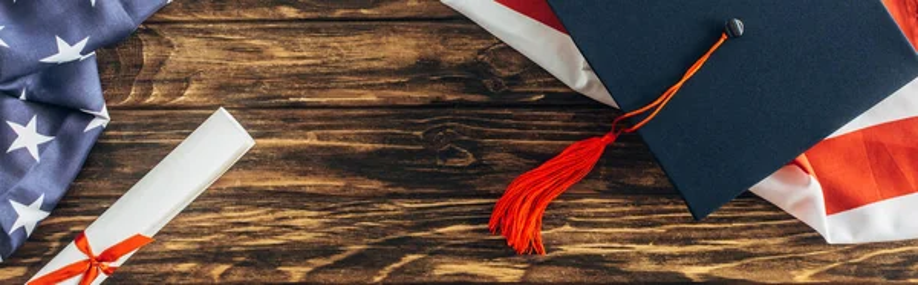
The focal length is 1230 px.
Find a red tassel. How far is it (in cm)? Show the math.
Position in the image: (569, 172)
Edge pixels: (493, 230), (741, 25)
Size in the image = √((741 − 493)² + (230 − 25)²) = 322 px
True size ≈ 27.5 cm
Distance = focal length × true size / size in the image = 1230 × 27.5 / 322 = 105.0 cm
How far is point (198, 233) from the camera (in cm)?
106.9
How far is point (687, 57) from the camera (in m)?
0.957
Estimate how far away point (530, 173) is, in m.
1.051
